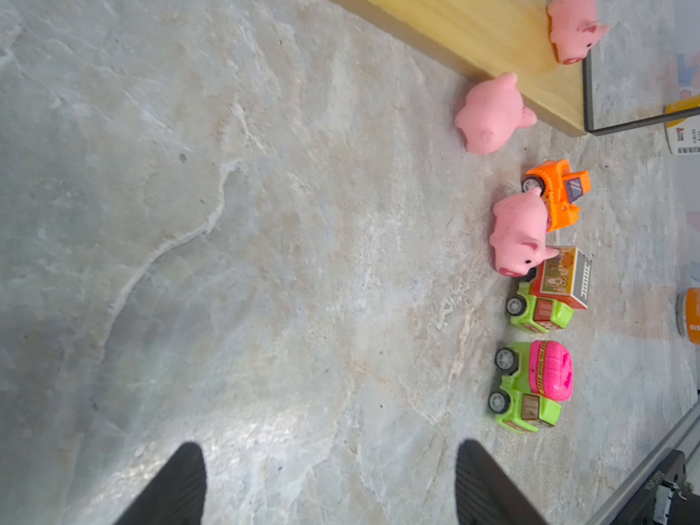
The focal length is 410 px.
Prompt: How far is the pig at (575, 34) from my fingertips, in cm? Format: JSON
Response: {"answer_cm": 30.6}

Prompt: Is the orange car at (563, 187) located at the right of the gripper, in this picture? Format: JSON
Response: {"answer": true}

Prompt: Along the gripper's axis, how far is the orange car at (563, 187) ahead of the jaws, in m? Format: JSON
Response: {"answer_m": 0.189}

